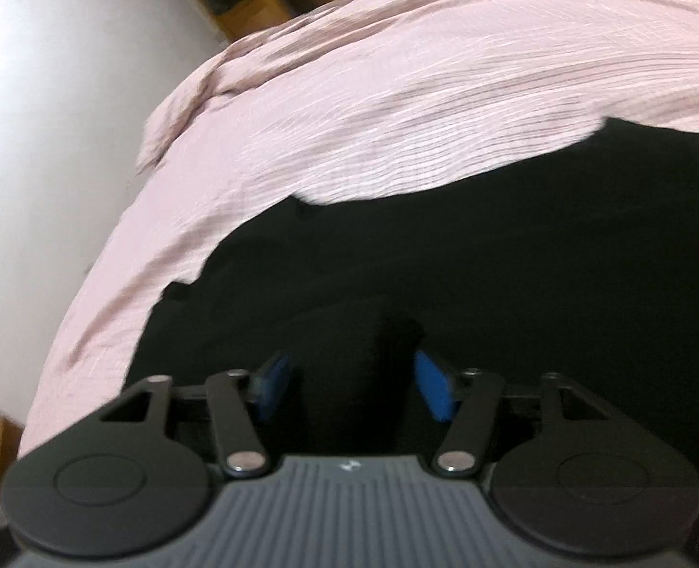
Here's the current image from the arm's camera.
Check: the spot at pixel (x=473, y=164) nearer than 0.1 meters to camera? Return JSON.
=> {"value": false}
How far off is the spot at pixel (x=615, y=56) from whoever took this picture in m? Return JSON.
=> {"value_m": 0.212}
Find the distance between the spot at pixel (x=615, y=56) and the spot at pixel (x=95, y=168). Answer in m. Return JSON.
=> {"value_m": 2.294}
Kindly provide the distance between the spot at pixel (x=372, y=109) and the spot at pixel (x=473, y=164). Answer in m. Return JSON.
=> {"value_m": 0.157}
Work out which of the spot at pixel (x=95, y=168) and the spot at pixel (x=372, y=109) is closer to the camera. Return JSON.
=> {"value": "spot at pixel (x=372, y=109)"}
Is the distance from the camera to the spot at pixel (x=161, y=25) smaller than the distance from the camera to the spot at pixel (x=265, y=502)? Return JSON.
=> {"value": false}
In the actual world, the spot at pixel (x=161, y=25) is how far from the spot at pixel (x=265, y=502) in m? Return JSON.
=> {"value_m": 3.392}
